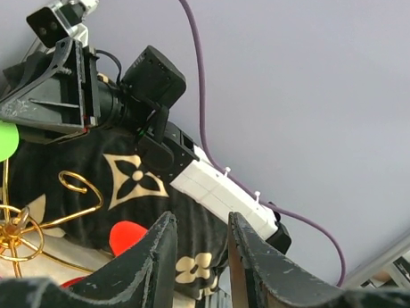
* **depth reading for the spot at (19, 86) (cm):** 34.7
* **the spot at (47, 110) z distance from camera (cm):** 33.9
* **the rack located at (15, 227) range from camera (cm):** 26.7
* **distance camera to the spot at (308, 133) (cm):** 86.1
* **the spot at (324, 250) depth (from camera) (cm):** 97.4
